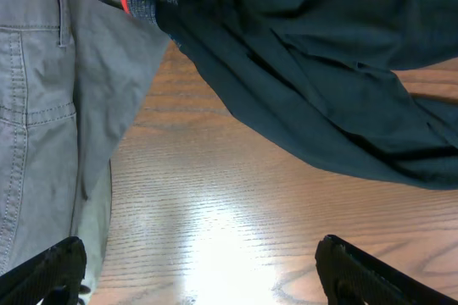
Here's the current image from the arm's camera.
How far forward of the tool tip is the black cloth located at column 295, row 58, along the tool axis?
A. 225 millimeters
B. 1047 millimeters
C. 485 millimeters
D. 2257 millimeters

A

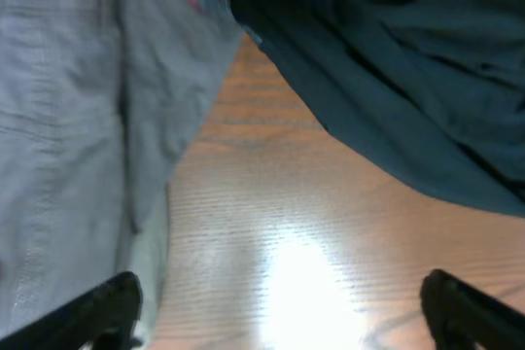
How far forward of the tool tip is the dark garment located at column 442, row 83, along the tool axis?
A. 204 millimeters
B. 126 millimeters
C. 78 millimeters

A

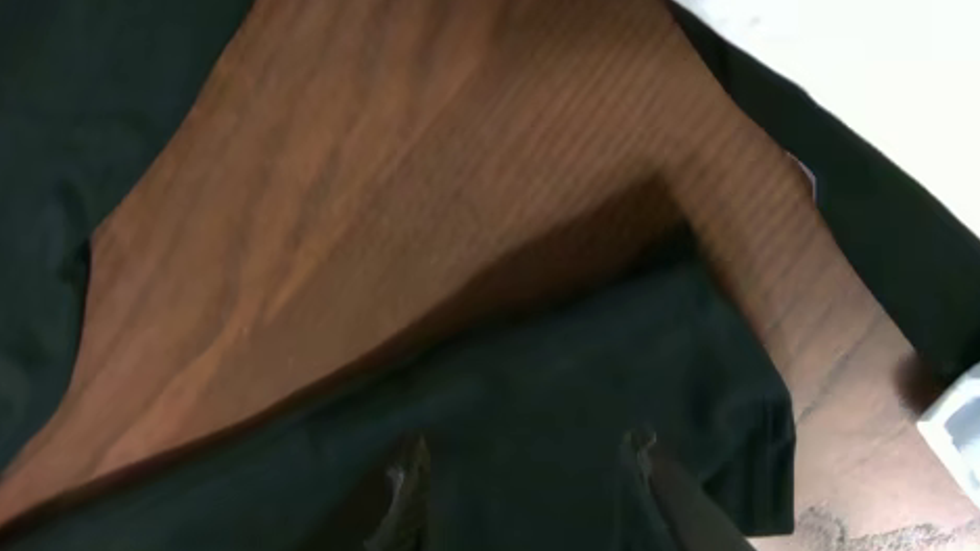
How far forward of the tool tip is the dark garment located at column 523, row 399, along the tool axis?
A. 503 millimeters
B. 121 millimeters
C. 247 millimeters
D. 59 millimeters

B

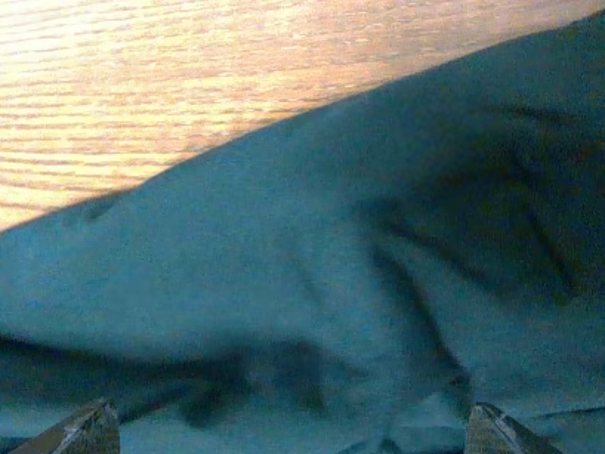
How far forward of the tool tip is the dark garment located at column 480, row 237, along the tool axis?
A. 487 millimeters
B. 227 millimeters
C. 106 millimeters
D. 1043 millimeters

C

